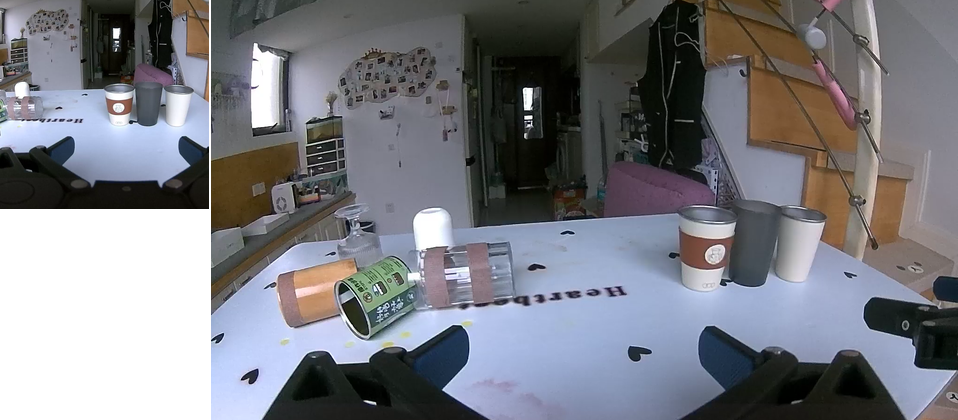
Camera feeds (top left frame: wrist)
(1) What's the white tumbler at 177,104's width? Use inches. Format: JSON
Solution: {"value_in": 2.5}
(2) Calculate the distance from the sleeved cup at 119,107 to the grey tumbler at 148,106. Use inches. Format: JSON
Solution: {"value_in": 3.0}
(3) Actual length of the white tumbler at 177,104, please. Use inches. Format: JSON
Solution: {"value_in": 4.7}
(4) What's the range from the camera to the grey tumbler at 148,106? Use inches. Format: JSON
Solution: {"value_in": 16.2}
